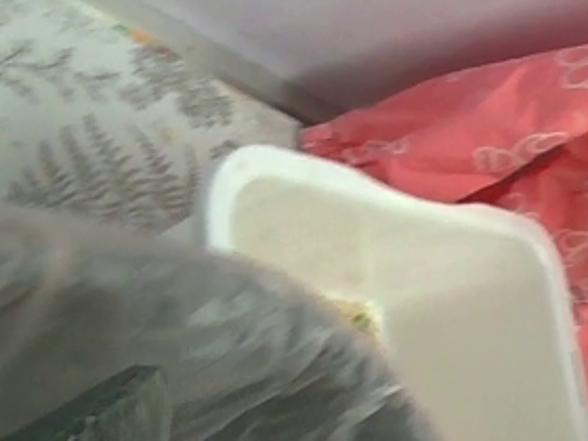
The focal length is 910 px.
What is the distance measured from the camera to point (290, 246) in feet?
1.717

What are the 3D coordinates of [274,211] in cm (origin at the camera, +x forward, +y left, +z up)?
(45.6, 0.8, 0.4)

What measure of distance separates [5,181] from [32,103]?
5.1 centimetres

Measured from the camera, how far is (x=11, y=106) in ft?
1.649

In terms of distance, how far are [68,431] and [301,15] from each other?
53.6 cm

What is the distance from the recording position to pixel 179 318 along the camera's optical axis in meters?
0.200

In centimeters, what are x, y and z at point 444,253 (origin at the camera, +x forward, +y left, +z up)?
(57.6, -9.8, -2.1)

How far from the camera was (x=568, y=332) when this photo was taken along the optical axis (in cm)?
58.0

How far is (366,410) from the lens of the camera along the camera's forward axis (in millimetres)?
228

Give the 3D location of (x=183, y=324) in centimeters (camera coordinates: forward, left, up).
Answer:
(20.1, 2.3, -2.3)

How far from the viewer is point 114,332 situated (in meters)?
0.198

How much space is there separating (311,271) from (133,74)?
164 mm

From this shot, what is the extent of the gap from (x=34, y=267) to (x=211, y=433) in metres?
0.087

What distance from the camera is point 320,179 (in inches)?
17.22

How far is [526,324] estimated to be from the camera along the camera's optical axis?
1.934 feet

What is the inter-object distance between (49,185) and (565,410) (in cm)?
34.2

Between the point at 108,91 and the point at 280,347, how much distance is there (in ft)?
1.212

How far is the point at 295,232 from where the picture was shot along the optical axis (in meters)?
0.495
